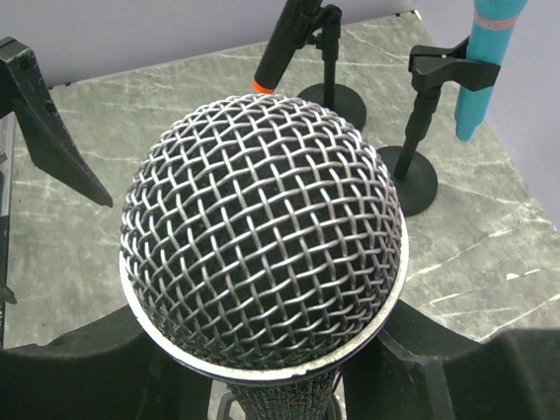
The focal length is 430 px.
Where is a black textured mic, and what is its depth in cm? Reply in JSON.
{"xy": [262, 256], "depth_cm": 6.6}
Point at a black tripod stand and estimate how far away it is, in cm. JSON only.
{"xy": [440, 65], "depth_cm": 40.3}
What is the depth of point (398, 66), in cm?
71.3
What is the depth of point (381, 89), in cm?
68.9
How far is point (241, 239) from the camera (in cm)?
6.6
